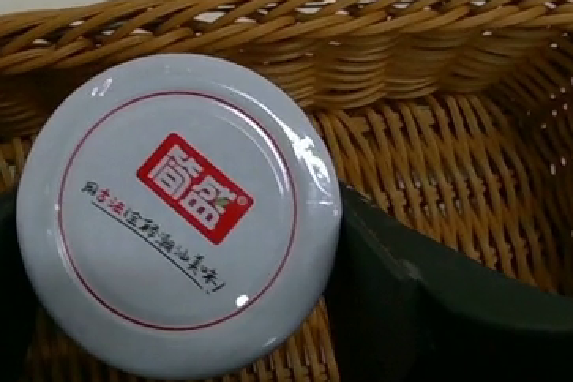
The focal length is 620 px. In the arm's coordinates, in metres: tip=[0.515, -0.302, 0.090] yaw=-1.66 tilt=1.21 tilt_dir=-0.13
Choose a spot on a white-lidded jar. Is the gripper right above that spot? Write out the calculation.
White-lidded jar: at (177, 210)
Where the gripper would land: (180, 192)
Gap right in the image ≈ -0.002 m
Gap up in the image ≈ -0.010 m
Image right, in the arm's axes = (cos(yaw), sin(yaw)) = (cos(-1.66), sin(-1.66)) = (-0.089, -0.996)
Image up, in the arm's axes = (-sin(yaw), cos(yaw)) = (0.996, -0.089)
Move = gap right × image right + gap up × image up = -0.002 × (-0.089, -0.996) + (-0.010) × (0.996, -0.089) = (-0.010, 0.003) m
New position = tip + move = (0.515, -0.302) + (-0.010, 0.003) = (0.505, -0.299) m
Length of the move = √((-0.010)² + 0.003²) = 0.010 m
Lined up (within 0.02 m)? 0.010 < 0.02, so yes
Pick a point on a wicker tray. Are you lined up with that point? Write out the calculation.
Wicker tray: at (496, 68)
Where the gripper would land: (180, 192)
Gap right in the image ≈ 0.110 m
Gap up in the image ≈ 0.052 m
Image right, in the arm's axes = (cos(yaw), sin(yaw)) = (cos(-1.66), sin(-1.66)) = (-0.089, -0.996)
Image up, in the arm's axes = (-sin(yaw), cos(yaw)) = (0.996, -0.089)
Move = gap right × image right + gap up × image up = 0.110 × (-0.089, -0.996) + 0.052 × (0.996, -0.089) = (0.042, -0.114) m
New position = tip + move = (0.515, -0.302) + (0.042, -0.114) = (0.557, -0.416) m
Length of the move = √(0.042² + (-0.114)²) = 0.121 m
Lined up (within 0.02 m)? 0.121 ≥ 0.02, so no
